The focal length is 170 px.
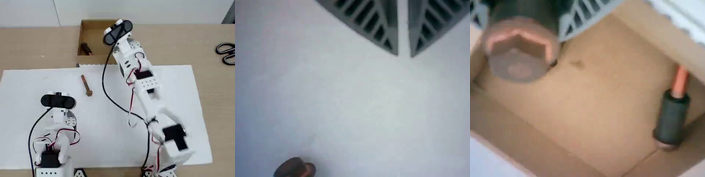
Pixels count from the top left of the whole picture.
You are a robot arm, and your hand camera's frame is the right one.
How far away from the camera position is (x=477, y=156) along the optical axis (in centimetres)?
20.8

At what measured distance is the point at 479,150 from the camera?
211 mm

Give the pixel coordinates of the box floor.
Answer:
(598, 96)
